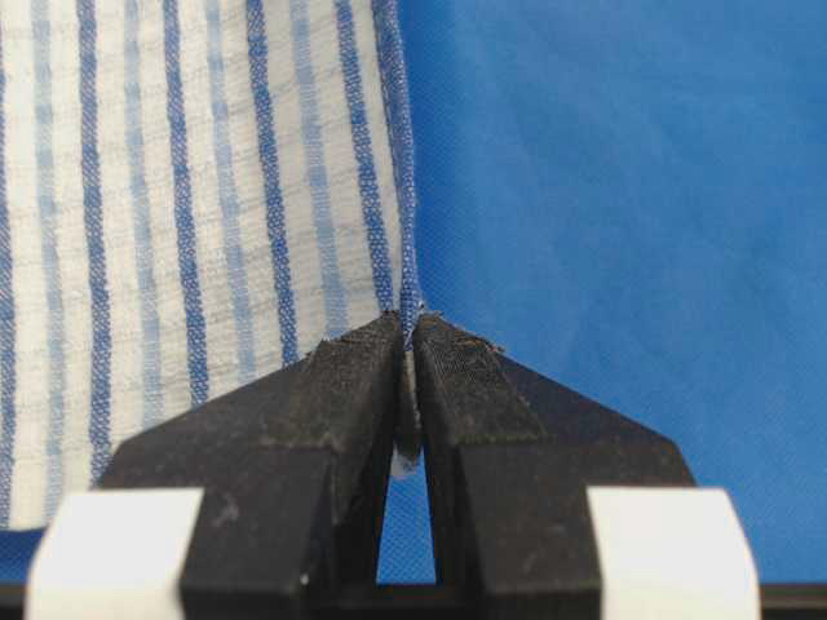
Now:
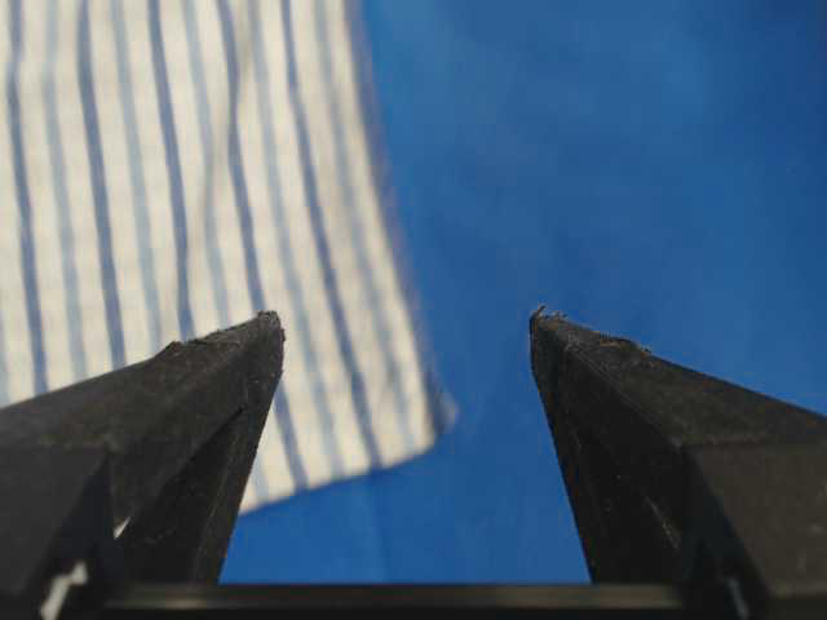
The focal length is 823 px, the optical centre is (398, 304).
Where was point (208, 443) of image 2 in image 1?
on the gripper
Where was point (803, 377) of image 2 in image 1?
out of view
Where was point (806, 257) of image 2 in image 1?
out of view
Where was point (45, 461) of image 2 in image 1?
on the gripper
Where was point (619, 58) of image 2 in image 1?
out of view
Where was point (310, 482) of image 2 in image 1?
hidden
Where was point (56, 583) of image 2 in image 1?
on the gripper
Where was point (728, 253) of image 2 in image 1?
out of view
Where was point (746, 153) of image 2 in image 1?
out of view
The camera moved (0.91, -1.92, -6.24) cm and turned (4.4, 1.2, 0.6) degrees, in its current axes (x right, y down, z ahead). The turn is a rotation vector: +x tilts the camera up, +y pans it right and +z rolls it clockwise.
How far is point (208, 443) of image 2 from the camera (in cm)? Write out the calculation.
In image 1: it moves with the camera, so can't triangulate
Depth by eye: about 13.9 cm
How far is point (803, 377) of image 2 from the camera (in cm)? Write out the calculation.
In image 1: out of view, so can't triangulate
Depth by eye: about 30.8 cm
